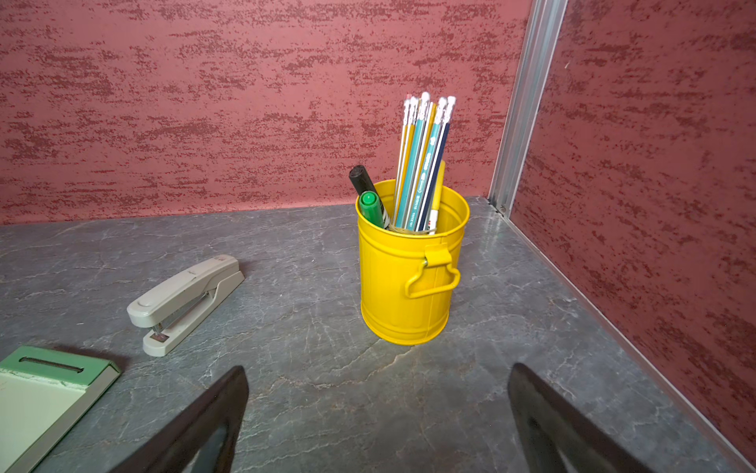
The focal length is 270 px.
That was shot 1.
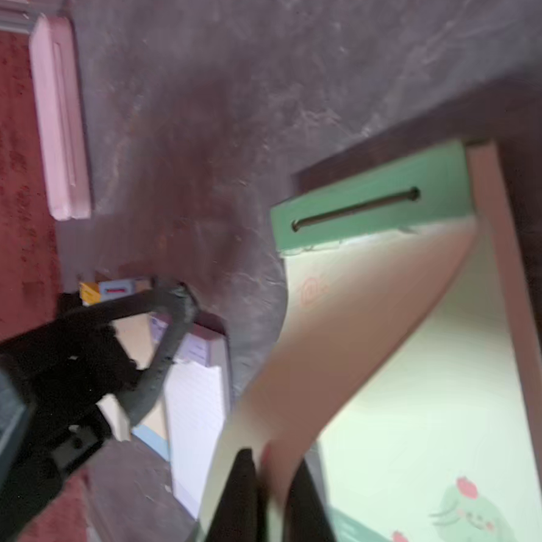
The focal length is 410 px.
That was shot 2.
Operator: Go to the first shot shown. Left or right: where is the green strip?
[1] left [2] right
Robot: [1]
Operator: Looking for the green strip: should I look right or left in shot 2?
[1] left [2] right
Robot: [2]
